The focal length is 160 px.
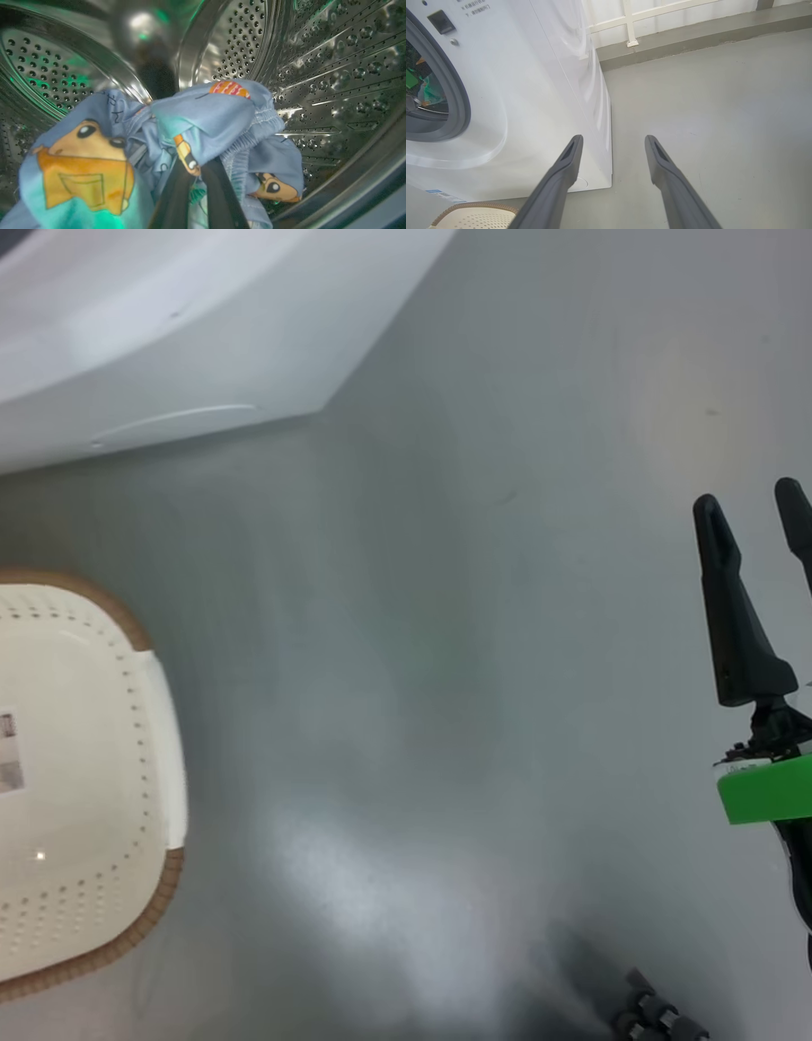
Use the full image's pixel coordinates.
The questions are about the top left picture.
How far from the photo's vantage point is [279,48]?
265 mm

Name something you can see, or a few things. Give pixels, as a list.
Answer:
- clothes (203, 117)
- perforated steel drum (332, 79)

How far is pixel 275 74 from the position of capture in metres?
0.277
